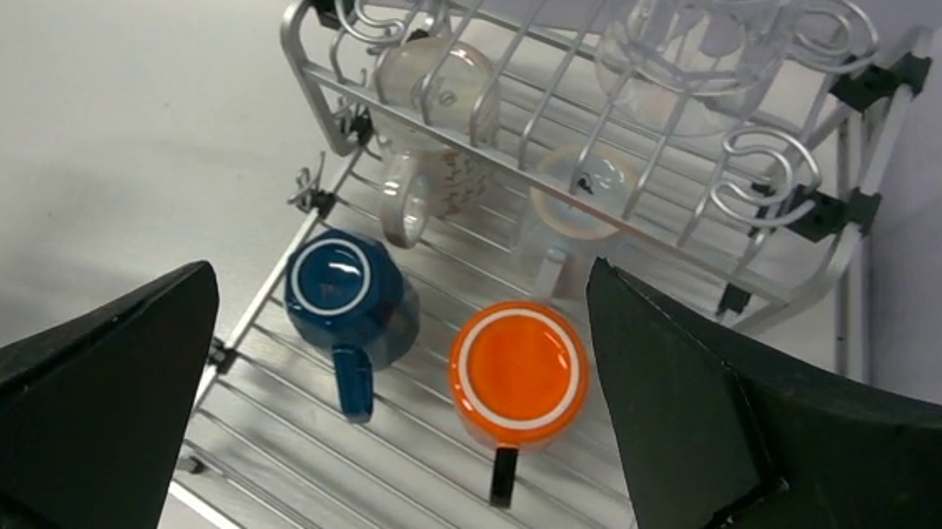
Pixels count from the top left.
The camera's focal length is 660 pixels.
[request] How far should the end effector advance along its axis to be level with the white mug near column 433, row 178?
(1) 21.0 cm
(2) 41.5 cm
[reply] 1
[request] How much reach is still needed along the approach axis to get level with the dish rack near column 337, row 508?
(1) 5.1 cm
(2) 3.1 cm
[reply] 1
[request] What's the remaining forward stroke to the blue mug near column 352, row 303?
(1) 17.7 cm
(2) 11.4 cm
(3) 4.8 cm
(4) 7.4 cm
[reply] 2
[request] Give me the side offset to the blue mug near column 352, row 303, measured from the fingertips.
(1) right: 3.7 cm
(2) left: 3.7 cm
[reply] 2
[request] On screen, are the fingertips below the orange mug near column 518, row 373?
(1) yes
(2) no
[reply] 2
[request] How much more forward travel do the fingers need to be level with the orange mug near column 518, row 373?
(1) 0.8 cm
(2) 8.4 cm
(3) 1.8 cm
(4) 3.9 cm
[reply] 2
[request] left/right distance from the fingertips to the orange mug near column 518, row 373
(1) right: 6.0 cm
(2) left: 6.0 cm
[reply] 1
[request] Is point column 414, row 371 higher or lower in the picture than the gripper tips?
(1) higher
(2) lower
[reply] 2
